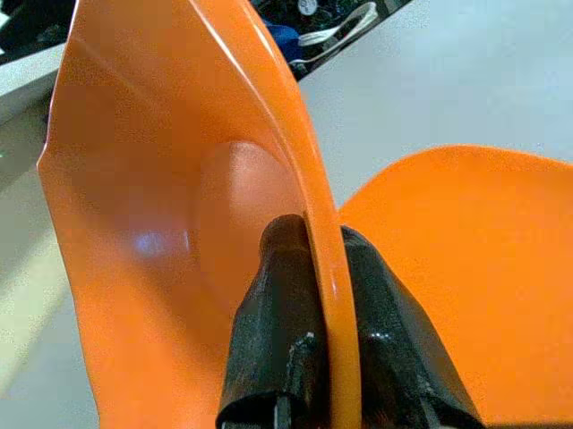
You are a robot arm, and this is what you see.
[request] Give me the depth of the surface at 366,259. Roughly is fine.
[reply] approx. 7 cm
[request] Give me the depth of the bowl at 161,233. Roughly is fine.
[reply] approx. 17 cm
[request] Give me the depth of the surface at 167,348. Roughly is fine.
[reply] approx. 16 cm
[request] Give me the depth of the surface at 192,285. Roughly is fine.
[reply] approx. 17 cm
